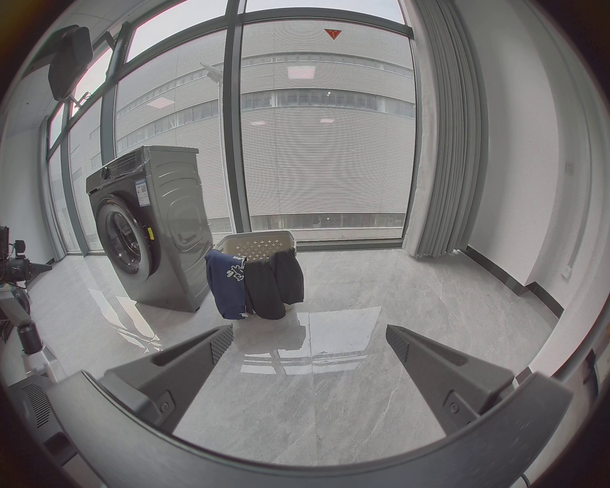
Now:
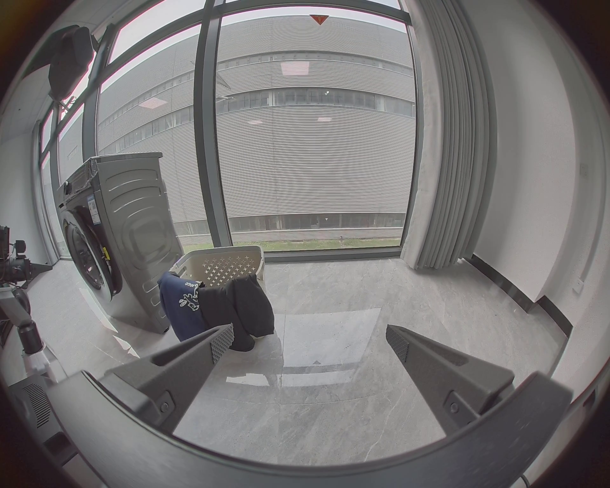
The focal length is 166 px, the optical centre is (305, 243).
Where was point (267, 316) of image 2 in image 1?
[300, 286]
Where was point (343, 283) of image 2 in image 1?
[353, 267]
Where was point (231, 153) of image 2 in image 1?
[255, 153]
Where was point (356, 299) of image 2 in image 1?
[366, 279]
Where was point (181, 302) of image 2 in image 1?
[228, 273]
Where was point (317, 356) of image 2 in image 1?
[339, 322]
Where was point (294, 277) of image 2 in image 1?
[310, 263]
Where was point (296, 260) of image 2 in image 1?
[311, 249]
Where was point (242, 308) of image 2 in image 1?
[281, 277]
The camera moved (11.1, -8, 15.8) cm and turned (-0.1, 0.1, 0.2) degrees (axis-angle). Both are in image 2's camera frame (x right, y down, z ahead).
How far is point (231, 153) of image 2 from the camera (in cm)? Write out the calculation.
Same point in image 1: (255, 153)
Lens distortion: too large to triangulate
Estimated depth ≈ 97.7 cm
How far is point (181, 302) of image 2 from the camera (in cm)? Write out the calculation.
Same point in image 1: (228, 273)
Lens distortion: too large to triangulate
Estimated depth ≈ 45.6 cm
